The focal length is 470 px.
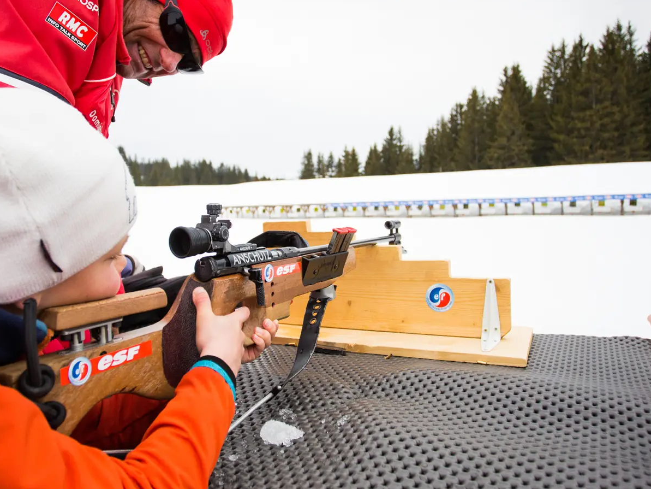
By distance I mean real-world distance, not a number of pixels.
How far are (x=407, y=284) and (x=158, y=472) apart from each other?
1.84 m

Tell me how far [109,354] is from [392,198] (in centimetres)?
1122

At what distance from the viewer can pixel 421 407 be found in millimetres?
1667

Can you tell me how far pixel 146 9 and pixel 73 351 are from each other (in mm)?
1247

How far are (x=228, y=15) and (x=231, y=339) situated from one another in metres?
1.28

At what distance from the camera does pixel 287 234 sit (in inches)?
79.9

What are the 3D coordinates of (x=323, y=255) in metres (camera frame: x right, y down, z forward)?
(-0.01, 0.05, 2.00)

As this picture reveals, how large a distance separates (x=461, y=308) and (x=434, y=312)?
0.14 meters

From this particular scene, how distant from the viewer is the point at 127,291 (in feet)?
5.83

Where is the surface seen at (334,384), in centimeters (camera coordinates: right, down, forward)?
(3, 56, 190)

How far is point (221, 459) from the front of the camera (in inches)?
55.0

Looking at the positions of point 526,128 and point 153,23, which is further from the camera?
point 526,128

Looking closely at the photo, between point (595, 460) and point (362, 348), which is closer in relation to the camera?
point (595, 460)

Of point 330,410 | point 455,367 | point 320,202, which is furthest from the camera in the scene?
point 320,202

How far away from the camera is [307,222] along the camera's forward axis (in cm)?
272

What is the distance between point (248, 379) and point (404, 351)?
75 cm

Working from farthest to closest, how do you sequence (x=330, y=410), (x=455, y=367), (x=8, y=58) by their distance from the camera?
(x=455, y=367) > (x=330, y=410) > (x=8, y=58)

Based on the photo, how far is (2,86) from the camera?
41.0 inches

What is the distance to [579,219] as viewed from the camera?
22.7 ft

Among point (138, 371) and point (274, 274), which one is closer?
point (138, 371)

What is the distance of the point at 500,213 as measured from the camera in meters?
9.57

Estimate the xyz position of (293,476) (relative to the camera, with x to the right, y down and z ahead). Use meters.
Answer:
(-0.09, 0.62, 1.29)

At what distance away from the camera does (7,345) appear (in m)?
0.83
